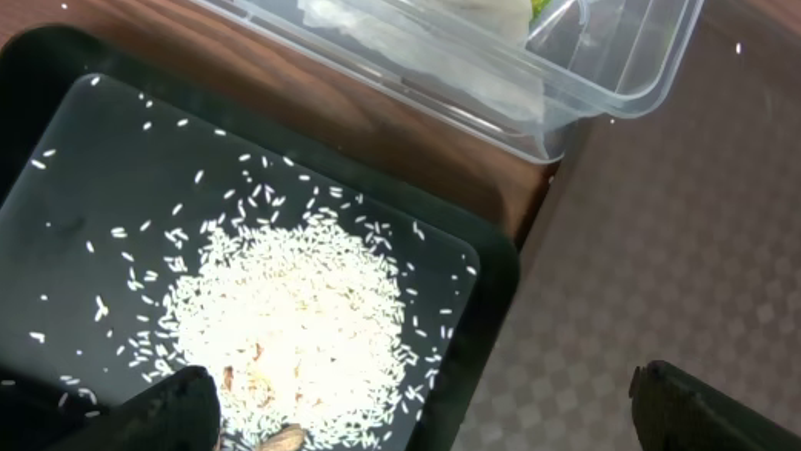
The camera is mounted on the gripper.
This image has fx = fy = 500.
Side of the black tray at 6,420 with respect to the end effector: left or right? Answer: left
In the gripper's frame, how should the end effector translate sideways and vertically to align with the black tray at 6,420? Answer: left 0.203 metres and down 0.126 metres
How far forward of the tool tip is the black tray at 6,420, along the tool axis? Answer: 0.102 metres
